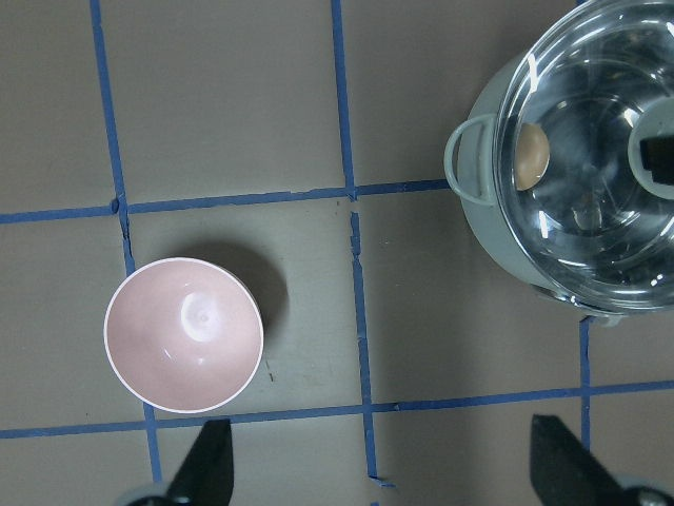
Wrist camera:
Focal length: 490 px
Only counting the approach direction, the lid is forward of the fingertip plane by 12.8 inches.
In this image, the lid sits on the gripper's right.
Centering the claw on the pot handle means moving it 4.0 inches to the right and 2.9 inches up.
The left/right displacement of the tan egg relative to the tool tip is 6.1 inches to the right.
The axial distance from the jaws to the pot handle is 9.4 inches.
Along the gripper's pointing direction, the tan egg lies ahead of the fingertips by 11.3 inches.
